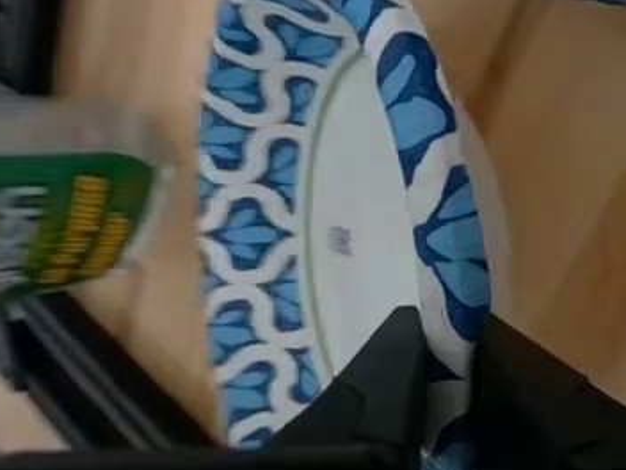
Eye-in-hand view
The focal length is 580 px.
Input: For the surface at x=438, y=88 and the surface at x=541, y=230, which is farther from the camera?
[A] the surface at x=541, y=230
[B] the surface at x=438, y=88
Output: [A]
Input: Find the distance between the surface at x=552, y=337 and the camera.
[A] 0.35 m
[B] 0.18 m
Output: [B]
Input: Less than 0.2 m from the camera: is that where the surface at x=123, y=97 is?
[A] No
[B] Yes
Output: [A]
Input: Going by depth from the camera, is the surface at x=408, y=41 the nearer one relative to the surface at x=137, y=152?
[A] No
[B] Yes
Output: [B]
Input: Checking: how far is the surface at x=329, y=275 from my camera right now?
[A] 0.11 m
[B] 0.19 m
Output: [B]
